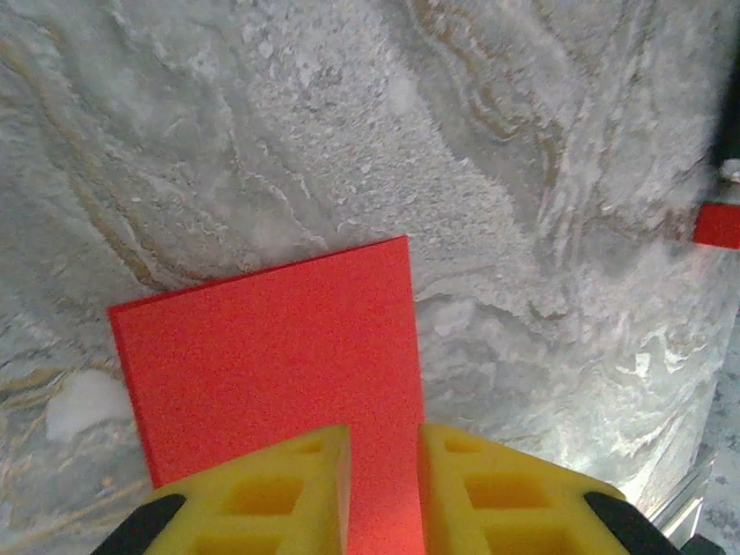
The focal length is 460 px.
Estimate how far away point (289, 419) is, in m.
0.14
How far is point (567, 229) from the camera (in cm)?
23.2
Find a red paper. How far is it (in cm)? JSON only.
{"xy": [239, 364], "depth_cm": 13.1}
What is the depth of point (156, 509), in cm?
6.0
